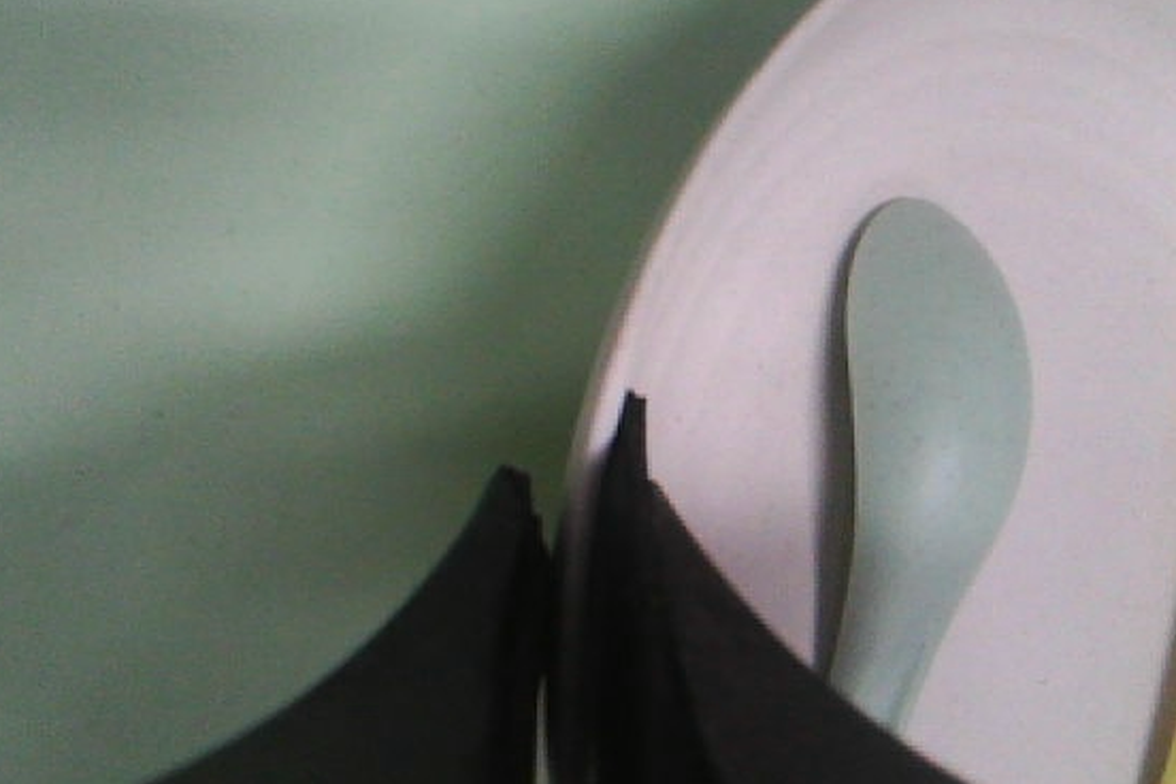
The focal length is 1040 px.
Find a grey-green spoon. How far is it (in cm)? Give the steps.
Location: (932, 318)
Endpoints: (925, 669), (944, 211)
Span in the image = sqrt((944 - 925)**2 + (669 - 211)**2) = 458 px
True span ~ 8.4 cm
Distance = focal length * true span / span in the image = 1040 * 8.4 / 458 = 19.1 cm
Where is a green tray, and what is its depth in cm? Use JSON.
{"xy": [297, 150], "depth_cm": 17.1}
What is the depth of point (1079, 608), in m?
0.214
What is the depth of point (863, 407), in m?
0.187
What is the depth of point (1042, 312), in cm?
20.8
